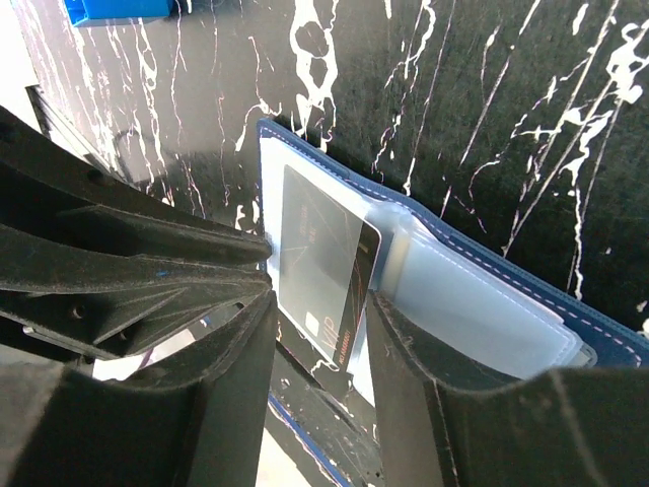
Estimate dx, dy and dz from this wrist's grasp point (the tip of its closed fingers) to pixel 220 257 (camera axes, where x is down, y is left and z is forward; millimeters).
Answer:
(-15, 49, 41)

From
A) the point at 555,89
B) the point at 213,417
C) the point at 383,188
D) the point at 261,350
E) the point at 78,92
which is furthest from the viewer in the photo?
the point at 78,92

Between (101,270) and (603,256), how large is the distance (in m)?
0.159

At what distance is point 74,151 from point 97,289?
1.588ft

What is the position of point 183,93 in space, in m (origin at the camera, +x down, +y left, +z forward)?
(-0.089, 0.082, 0.228)

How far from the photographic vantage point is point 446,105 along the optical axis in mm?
111

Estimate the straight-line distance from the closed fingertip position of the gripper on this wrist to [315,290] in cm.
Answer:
2.8

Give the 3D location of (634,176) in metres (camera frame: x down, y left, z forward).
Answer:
(-0.015, -0.067, 0.085)

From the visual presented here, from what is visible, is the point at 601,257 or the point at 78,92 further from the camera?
the point at 78,92

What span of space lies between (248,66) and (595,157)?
0.139 meters

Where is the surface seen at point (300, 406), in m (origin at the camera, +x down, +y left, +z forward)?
(0.113, 0.017, 0.283)

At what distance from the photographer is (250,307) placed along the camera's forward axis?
0.124 m

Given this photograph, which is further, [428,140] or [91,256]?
[91,256]

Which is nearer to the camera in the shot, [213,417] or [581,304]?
[213,417]

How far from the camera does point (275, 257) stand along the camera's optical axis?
0.644 feet

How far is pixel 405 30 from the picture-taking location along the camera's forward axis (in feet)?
0.368

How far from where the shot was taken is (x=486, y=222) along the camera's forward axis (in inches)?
4.56

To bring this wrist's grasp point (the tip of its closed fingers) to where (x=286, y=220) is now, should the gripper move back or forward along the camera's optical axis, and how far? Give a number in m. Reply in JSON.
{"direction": "forward", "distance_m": 0.025}

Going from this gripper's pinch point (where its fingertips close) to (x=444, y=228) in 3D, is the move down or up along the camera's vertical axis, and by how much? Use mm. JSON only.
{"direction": "up", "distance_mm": 26}

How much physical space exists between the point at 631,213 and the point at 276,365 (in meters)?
0.245

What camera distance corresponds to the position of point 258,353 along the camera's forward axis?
10.7 cm

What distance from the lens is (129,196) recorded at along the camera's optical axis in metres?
0.166

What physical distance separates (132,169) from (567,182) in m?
0.360

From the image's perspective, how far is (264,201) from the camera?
0.603ft

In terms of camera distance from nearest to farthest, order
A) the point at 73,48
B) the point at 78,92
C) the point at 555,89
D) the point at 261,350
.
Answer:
the point at 555,89 < the point at 261,350 < the point at 73,48 < the point at 78,92

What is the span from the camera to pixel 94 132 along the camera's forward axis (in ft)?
1.353

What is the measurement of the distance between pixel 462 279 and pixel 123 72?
288 millimetres
